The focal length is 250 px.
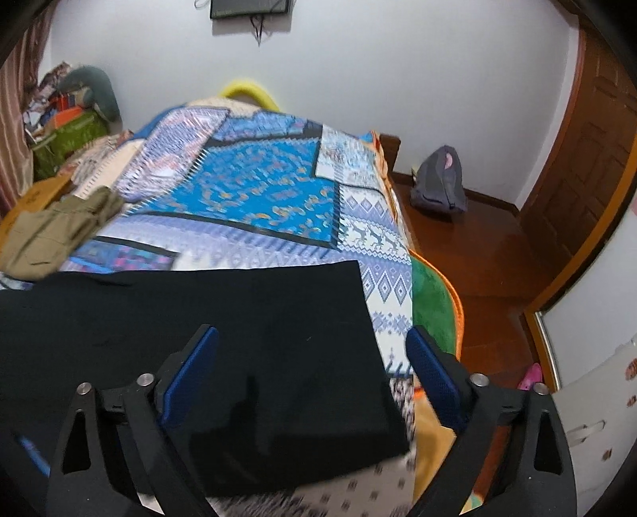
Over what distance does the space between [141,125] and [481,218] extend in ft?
8.006

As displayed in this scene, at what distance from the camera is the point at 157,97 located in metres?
1.046

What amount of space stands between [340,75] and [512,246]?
1.547 meters

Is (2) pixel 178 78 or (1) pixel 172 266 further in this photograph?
(2) pixel 178 78

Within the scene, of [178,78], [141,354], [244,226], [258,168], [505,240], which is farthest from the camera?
[505,240]

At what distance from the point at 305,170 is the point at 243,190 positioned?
0.106m

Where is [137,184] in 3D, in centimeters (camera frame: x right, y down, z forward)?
(-35.2, -16.2, 39.2)

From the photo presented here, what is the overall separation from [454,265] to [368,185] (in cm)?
97.2

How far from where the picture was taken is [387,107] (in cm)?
118.0

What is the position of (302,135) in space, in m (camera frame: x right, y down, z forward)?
(-0.016, -0.262, 0.454)

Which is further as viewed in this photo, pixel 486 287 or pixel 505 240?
pixel 505 240

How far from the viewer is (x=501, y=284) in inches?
41.29

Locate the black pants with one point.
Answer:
(285, 318)

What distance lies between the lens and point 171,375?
0.233ft

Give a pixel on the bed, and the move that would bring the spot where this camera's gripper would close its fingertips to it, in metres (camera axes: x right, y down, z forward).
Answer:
[271,191], offset (-0.053, -0.134, 0.187)

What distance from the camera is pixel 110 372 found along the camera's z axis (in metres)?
0.143

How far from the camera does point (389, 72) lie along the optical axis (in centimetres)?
100.2

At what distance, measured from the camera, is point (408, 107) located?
1.163 m

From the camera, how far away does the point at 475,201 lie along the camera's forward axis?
157.5 cm
